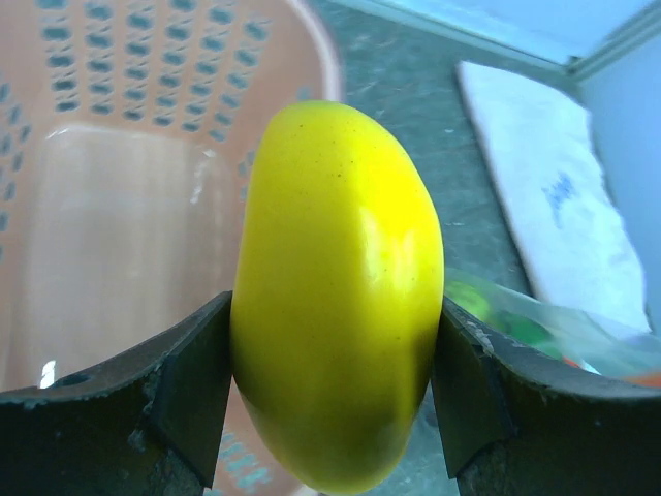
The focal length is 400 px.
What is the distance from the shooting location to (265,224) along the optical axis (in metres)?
0.11

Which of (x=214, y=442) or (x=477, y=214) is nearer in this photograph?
(x=214, y=442)

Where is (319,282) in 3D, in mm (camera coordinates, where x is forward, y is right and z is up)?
(99, -4, -9)

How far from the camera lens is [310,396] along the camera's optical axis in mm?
103

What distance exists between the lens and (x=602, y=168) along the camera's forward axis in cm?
71.1

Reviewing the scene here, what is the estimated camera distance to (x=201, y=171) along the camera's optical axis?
0.36 meters

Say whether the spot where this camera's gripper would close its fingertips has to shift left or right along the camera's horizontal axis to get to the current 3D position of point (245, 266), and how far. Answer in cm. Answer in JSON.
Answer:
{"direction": "left", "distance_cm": 2.3}

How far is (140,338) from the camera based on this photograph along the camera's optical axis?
30.3 cm

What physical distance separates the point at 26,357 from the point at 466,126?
0.54 m

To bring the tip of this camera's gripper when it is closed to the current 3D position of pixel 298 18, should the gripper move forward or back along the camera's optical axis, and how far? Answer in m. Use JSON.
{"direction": "forward", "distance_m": 0.088}

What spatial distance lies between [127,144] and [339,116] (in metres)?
0.29

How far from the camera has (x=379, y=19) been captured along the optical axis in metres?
0.53

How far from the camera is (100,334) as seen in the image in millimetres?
292

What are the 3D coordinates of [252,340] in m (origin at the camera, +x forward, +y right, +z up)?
(0.109, -0.023, -0.025)

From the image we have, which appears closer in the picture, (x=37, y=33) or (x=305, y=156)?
(x=305, y=156)

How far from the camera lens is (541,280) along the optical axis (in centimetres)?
50.9

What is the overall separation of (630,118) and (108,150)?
812mm

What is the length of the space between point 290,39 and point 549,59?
0.67m

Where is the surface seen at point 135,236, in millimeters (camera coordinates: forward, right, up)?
(319, -160, 9)

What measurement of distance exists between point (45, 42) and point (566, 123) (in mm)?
692

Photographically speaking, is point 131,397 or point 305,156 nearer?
point 131,397

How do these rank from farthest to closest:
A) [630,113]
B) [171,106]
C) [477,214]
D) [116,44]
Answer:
[630,113] → [477,214] → [171,106] → [116,44]

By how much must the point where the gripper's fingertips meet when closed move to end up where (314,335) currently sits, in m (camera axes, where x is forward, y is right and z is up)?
(-0.049, -0.003, -0.003)

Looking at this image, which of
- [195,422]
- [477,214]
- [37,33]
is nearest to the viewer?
[195,422]

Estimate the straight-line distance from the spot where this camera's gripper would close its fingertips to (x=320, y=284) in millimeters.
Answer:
51

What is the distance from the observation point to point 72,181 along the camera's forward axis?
0.31 meters

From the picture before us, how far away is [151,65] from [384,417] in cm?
28.1
